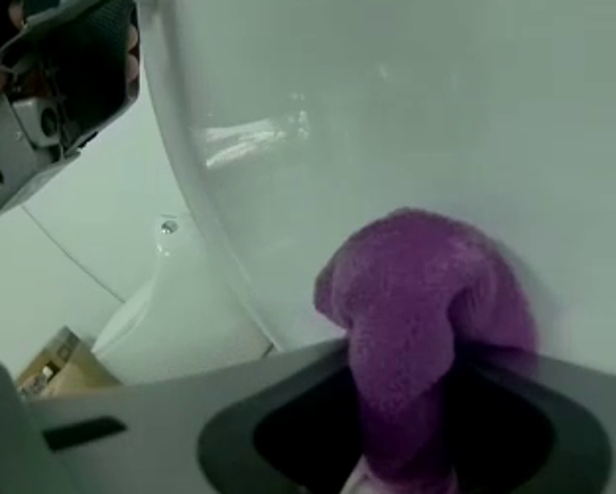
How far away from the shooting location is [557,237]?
0.069m

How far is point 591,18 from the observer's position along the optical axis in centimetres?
3.4

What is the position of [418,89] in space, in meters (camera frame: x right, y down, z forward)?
(0.037, -0.057, 0.091)

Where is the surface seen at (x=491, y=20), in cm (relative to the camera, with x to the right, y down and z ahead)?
(4.6, -6.2, 5.5)

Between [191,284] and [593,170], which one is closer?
[593,170]

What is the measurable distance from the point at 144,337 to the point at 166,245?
0.312 m

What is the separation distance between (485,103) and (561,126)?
1.39 inches

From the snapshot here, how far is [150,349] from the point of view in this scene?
101.0 centimetres

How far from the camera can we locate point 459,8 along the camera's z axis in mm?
60

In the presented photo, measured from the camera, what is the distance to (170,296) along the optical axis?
993 mm

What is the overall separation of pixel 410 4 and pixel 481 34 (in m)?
0.027

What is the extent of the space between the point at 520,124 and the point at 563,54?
2.4cm

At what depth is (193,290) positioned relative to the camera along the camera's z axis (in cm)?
101.6

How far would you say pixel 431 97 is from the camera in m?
0.089

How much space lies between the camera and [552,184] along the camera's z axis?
0.063 meters

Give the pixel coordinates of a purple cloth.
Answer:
(426,321)
